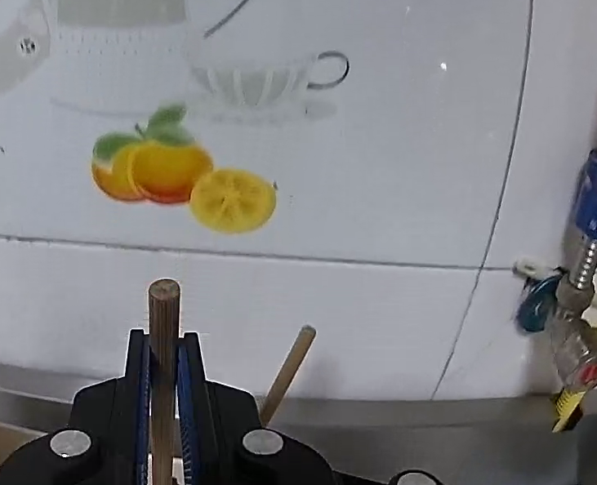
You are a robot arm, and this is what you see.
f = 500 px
estimated depth of pixel (x=533, y=232): 292mm.
pixel (x=349, y=223) observed depth: 280mm.
measured depth of pixel (x=119, y=257): 281mm.
